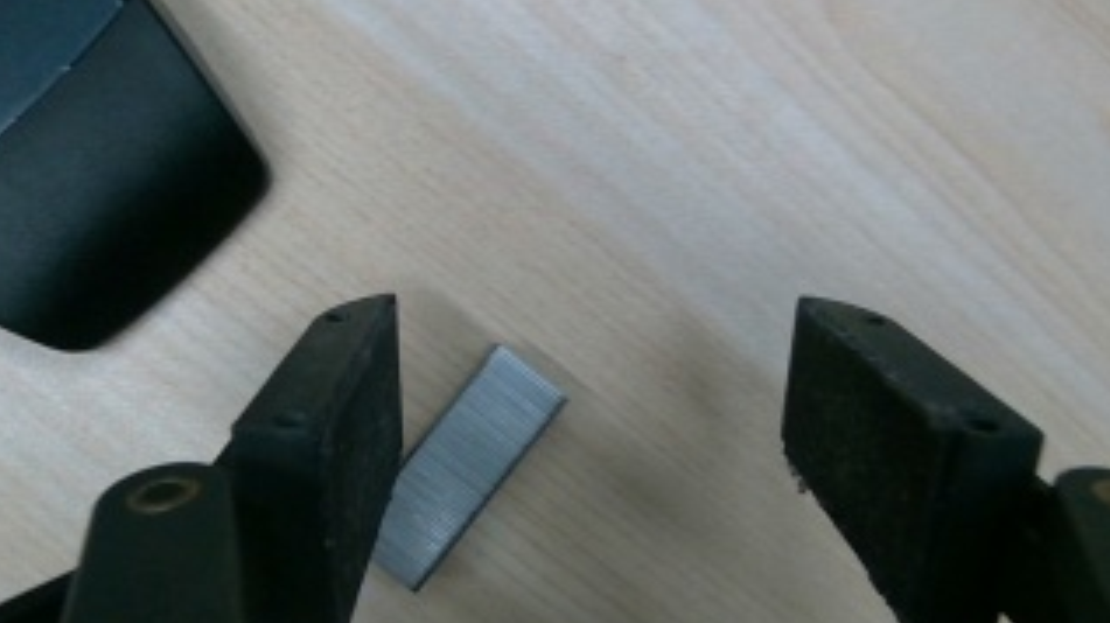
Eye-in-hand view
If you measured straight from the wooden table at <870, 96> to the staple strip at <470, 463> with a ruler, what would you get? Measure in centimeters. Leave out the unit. 9
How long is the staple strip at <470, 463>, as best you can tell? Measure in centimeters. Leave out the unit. 4
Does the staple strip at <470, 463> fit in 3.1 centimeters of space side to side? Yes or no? Yes
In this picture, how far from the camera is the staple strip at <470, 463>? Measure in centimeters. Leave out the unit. 11
